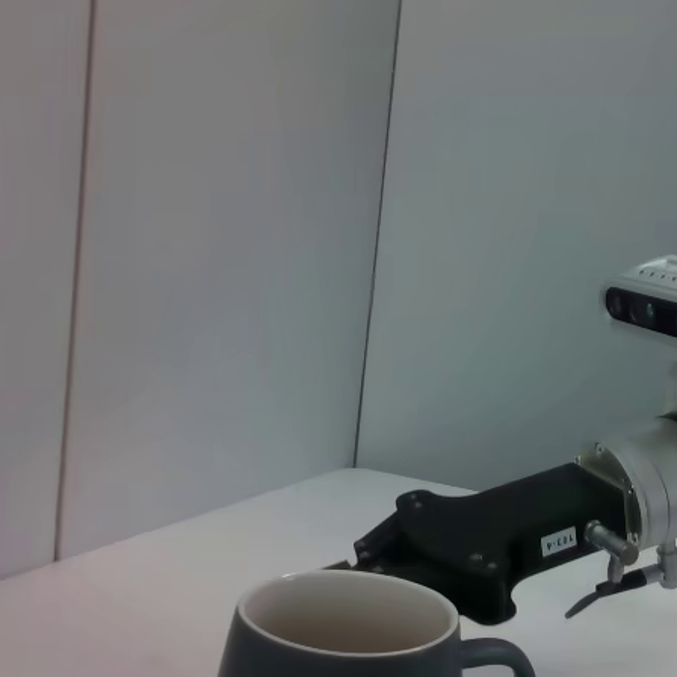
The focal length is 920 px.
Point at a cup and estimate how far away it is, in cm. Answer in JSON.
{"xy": [339, 668], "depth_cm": 29.3}
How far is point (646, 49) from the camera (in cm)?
93.1
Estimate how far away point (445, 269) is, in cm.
92.6
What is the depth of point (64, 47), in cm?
52.5
